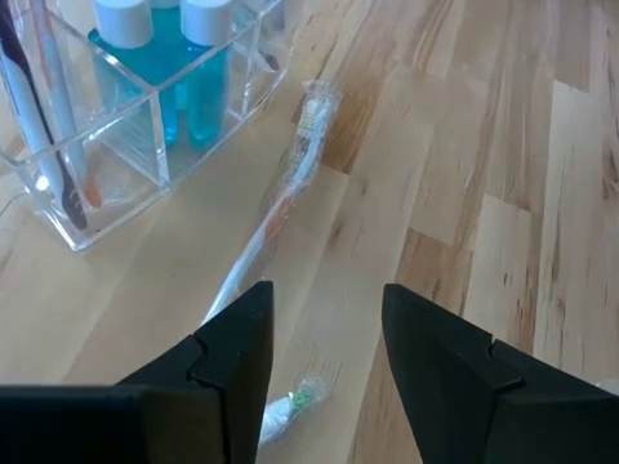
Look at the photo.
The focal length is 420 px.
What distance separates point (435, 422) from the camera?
3.0 in

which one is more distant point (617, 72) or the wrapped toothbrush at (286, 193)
point (617, 72)

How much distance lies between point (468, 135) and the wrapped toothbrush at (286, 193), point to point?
5.9 in

